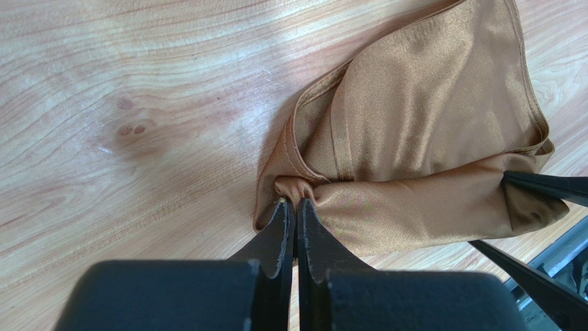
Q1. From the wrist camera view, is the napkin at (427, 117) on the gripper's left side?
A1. no

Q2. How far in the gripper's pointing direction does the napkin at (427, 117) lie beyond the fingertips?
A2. around 2.5 inches

